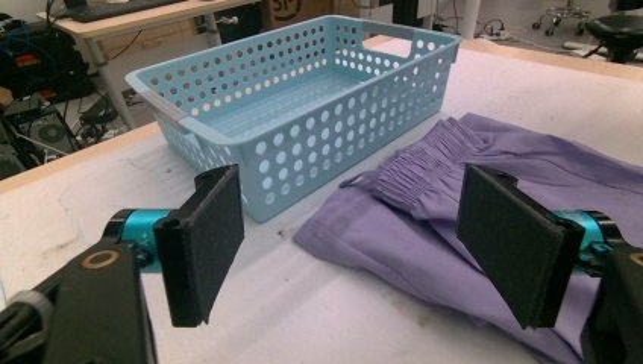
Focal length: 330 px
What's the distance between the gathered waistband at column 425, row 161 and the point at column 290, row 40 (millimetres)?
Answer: 271
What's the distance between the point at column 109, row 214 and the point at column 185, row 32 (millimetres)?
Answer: 1982
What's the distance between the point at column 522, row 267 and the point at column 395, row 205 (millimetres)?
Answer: 174
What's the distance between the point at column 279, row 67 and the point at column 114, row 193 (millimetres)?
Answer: 254
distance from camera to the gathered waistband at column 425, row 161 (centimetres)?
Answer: 27.2
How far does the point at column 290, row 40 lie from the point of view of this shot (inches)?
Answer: 17.2
